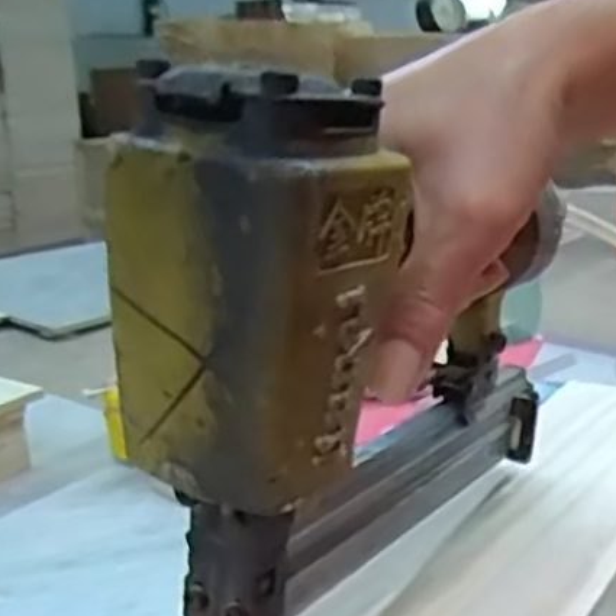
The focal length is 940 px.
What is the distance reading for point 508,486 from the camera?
414 millimetres

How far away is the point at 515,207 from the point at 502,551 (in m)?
0.155

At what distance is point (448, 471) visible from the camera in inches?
13.72

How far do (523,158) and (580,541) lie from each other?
172 millimetres

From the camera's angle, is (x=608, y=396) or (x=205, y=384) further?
(x=608, y=396)

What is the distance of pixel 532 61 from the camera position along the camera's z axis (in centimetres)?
28.1

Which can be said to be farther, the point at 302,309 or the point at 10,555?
the point at 10,555

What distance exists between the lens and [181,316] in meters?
0.218

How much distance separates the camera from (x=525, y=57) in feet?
0.930

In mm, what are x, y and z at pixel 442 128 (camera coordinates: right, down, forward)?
(39, -52, 275)

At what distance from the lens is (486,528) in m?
0.378

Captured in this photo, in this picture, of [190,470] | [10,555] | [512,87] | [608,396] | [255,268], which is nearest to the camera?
[255,268]

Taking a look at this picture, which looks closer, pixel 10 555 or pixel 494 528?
pixel 494 528

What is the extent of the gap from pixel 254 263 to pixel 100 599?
0.427 m

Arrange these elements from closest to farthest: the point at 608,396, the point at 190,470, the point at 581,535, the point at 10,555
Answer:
1. the point at 190,470
2. the point at 581,535
3. the point at 608,396
4. the point at 10,555

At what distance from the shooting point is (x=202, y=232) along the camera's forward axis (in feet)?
0.687

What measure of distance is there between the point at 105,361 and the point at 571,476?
2.692 feet

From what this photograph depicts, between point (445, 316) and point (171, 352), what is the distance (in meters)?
0.084

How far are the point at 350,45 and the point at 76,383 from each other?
2.711ft

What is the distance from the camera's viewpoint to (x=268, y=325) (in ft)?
0.686

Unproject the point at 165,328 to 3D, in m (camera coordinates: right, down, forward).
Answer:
(-0.034, 0.005, 0.222)

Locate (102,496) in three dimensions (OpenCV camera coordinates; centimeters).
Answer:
(-15.4, 14.2, 70.3)

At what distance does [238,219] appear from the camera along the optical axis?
205 mm
